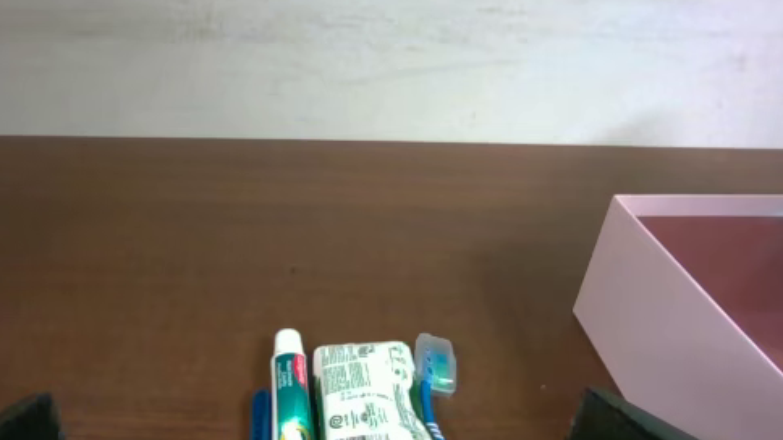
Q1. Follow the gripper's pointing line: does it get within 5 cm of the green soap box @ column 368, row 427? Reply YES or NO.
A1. NO

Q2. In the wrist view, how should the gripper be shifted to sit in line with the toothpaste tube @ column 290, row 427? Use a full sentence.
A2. The end effector points straight at the toothpaste tube @ column 290, row 427 after shifting 1.5 cm left and 13.3 cm down.

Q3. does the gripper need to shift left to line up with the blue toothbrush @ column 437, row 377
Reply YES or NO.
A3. NO

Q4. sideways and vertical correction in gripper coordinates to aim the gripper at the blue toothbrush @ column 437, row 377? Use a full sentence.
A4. It's 6.8 cm right and 13.7 cm down in the gripper's frame.

